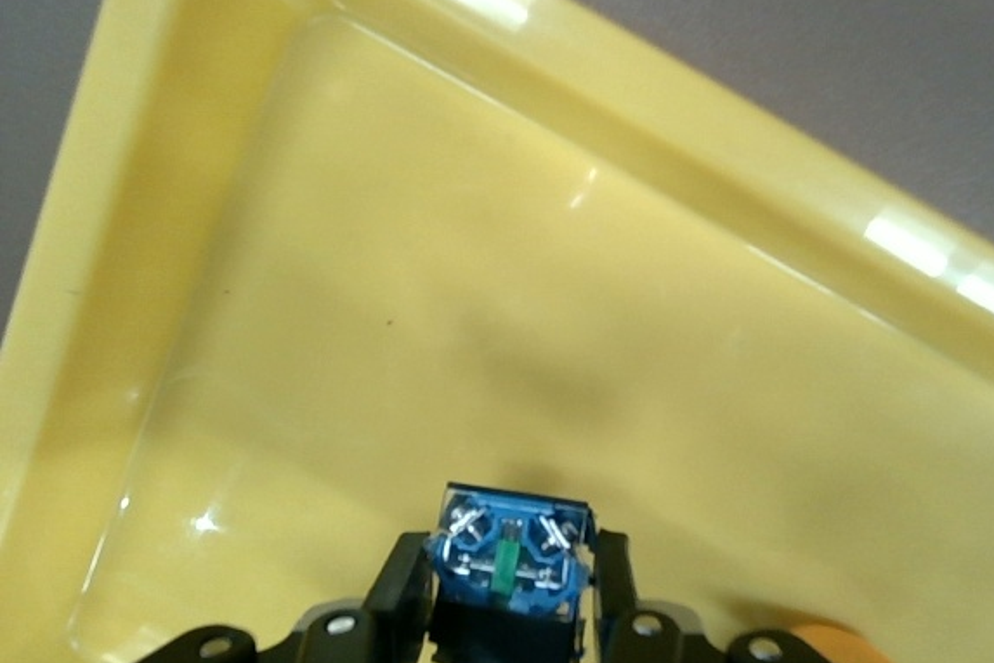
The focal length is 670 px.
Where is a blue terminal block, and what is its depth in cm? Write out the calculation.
Position in the image: (507, 551)
Endpoints: (429, 539), (587, 564)
Size in pixels = sqrt((587 - 429)^2 + (564 - 539)^2) = 160 px
True size: about 3.5 cm
Distance = focal length * true size / size in pixels = 670 * 3.5 / 160 = 14.7 cm
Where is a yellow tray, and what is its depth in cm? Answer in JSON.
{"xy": [394, 229], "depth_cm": 17.0}
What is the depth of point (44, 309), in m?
0.154
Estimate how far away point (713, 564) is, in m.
0.189
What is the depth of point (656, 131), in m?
0.139
